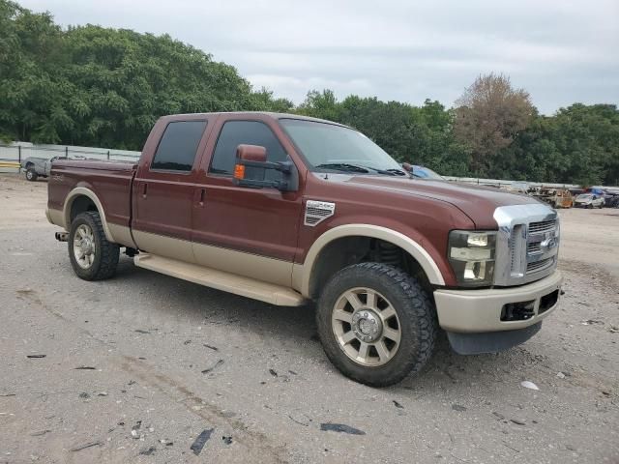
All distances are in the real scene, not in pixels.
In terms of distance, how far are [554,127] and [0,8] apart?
5412cm

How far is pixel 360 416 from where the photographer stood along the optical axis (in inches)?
134

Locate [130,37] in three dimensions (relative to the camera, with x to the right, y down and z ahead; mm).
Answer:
(-12457, -13531, 37750)

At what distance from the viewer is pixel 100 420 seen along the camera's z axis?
125 inches

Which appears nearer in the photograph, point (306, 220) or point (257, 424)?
point (257, 424)

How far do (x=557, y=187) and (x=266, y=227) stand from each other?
55169 millimetres

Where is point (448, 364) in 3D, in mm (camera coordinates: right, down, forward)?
(1117, 1070, 4375)

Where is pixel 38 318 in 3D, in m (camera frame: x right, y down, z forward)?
(-2.46, 0.79, 4.93)

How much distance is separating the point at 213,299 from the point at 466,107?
5598 cm

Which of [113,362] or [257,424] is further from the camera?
[113,362]

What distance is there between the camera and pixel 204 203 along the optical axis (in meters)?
4.87

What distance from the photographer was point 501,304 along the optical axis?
136 inches

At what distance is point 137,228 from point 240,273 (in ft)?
5.09

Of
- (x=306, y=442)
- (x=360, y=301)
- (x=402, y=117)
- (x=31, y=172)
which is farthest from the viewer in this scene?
(x=402, y=117)

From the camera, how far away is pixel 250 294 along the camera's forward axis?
4383 mm

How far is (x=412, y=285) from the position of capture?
3.68 meters

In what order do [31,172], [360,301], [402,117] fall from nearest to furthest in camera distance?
[360,301] < [31,172] < [402,117]

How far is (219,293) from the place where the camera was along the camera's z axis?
19.8ft

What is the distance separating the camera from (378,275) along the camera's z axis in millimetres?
3744

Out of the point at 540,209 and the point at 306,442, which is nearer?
the point at 306,442

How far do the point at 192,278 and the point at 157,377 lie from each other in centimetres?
122

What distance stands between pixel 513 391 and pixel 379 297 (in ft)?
4.01

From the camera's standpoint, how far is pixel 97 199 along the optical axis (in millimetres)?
6109
